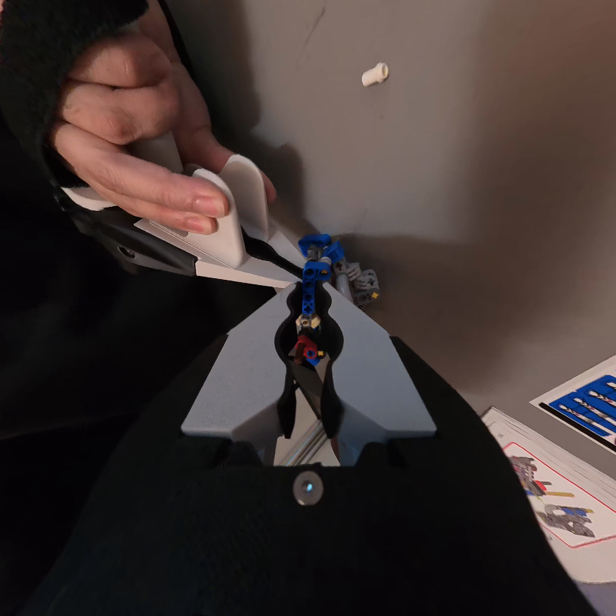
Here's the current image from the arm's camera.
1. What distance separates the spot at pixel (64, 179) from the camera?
0.138 metres.
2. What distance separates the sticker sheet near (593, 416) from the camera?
0.132 metres.
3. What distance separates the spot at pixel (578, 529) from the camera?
0.169 metres.
